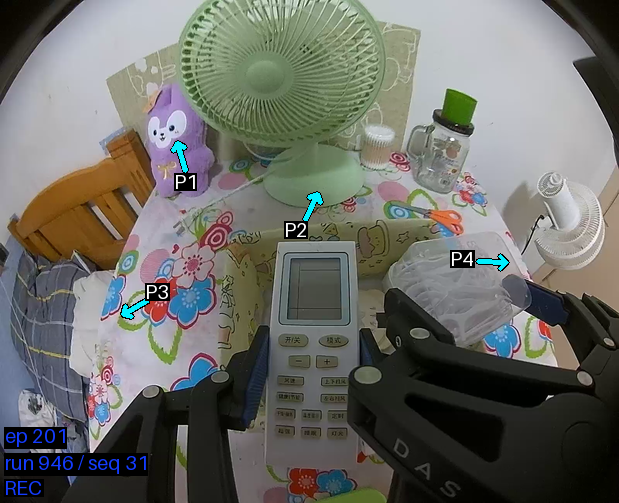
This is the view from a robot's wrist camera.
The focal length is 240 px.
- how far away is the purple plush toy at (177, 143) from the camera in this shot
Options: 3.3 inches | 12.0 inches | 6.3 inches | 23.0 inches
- 12.0 inches
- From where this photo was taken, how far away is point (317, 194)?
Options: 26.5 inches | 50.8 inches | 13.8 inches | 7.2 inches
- 13.8 inches
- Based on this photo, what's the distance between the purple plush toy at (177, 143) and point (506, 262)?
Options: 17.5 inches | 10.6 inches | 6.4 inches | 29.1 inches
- 17.5 inches
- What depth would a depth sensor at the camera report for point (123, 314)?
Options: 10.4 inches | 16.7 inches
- 10.4 inches
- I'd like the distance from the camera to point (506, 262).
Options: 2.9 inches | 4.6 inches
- 4.6 inches
